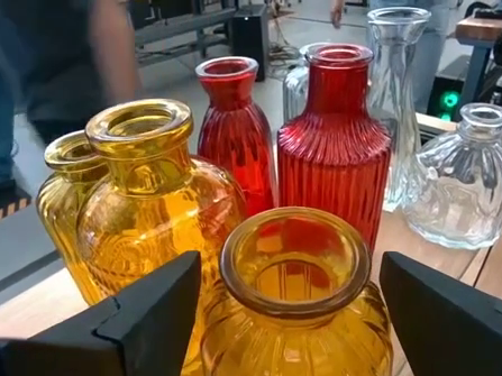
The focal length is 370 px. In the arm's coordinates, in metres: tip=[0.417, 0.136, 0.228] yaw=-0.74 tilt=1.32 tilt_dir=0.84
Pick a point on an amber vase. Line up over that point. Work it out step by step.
Amber vase: at (79, 167)
Spot straight below the gripper: (296, 268)
Gap right in the picture: about -0.093 m
Gap up in the picture: about 0.065 m
Picture right, in the arm's axes = (cos(yaw), sin(yaw)) = (cos(-0.74), sin(-0.74)) = (0.738, -0.674)
Picture up, in the arm's axes = (-sin(yaw), cos(yaw)) = (0.674, 0.738)
Move = gap right * picture right + gap up * picture up = -0.093 * (0.738, -0.674) + 0.065 * (0.674, 0.738) = (-0.025, 0.111) m
New position = tip + move = (0.417, 0.136) + (-0.025, 0.111) = (0.392, 0.247) m
Distance to move = sqrt((-0.025)^2 + 0.111^2) = 0.114 m
Lined up before the move (within 0.02 m)? 0.114 >= 0.02, so no
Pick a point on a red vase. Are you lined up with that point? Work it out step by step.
Red vase: at (234, 140)
Spot straight below the gripper: (296, 268)
Gap right in the picture: about -0.028 m
Gap up in the picture: about 0.124 m
Picture right, in the arm's axes = (cos(yaw), sin(yaw)) = (cos(-0.74), sin(-0.74)) = (0.738, -0.674)
Picture up, in the arm's axes = (-sin(yaw), cos(yaw)) = (0.674, 0.738)
Move = gap right * picture right + gap up * picture up = -0.028 * (0.738, -0.674) + 0.124 * (0.674, 0.738) = (0.063, 0.110) m
New position = tip + move = (0.417, 0.136) + (0.063, 0.110) = (0.480, 0.246) m
Distance to move = sqrt(0.063^2 + 0.110^2) = 0.127 m
Lined up (within 0.02 m)? 0.127 >= 0.02, so no
